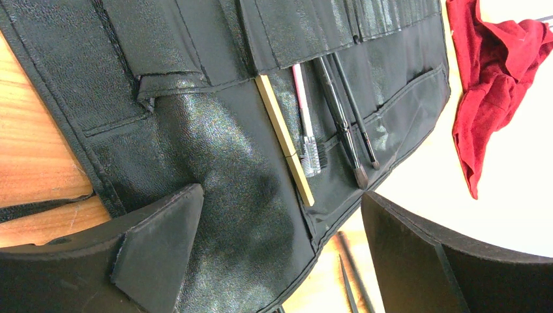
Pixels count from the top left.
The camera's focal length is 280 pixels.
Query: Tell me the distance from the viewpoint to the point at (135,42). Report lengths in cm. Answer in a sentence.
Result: The depth of the point at (135,42) is 12.4 centimeters.
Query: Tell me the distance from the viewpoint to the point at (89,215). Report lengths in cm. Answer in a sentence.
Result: The depth of the point at (89,215) is 12.0 centimeters.
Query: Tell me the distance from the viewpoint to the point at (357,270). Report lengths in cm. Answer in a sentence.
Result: The depth of the point at (357,270) is 26.2 centimeters.
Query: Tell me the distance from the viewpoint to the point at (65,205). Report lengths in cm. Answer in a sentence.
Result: The depth of the point at (65,205) is 11.5 centimeters.
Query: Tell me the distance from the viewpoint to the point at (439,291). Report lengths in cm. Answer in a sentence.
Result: The depth of the point at (439,291) is 7.4 centimeters.
